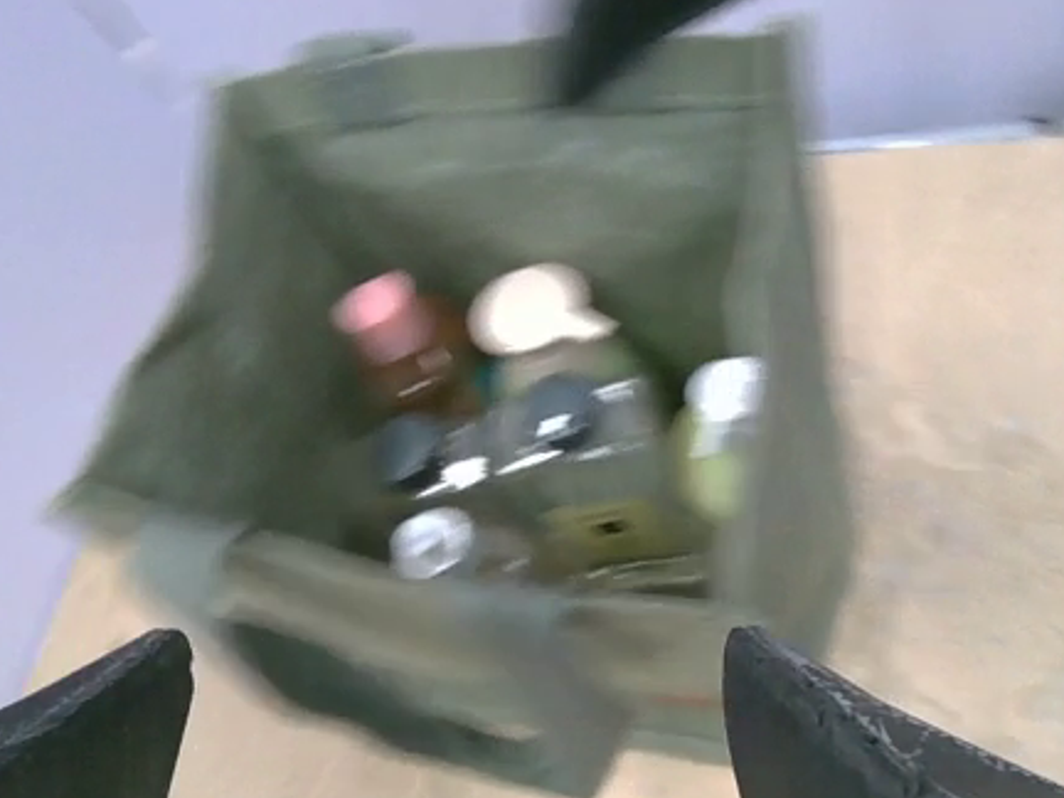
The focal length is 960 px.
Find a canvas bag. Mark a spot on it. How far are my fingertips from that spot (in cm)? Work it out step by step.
Where the fingertips would meet: pixel (454, 650), depth ≈ 14.8 cm
Canvas bag: pixel (373, 158), depth ≈ 42.3 cm
Forward = object depth - fingertip depth = 42.3 - 14.8 = 27.5 cm
Right of the fingertips ≈ -5.1 cm
Down from the fingertips ≈ -17.1 cm
Straight-line distance = √(forward² + right² + down²) = √(27.5² + (-5.1)² + (-17.1)²) = 32.8 cm
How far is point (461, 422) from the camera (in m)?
0.459
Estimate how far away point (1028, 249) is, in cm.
57.7
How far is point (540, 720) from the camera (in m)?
0.307
